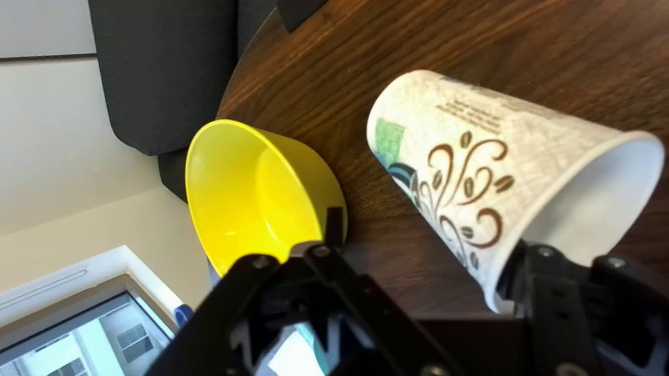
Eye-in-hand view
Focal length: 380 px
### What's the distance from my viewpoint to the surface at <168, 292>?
roughly 1.286 m

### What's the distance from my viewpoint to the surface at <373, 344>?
roughly 0.078 m

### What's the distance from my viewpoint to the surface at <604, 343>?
roughly 0.114 m

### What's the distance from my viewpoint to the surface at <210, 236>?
roughly 0.381 m

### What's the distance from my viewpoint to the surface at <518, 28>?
roughly 0.207 m

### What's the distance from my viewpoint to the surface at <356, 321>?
roughly 0.086 m

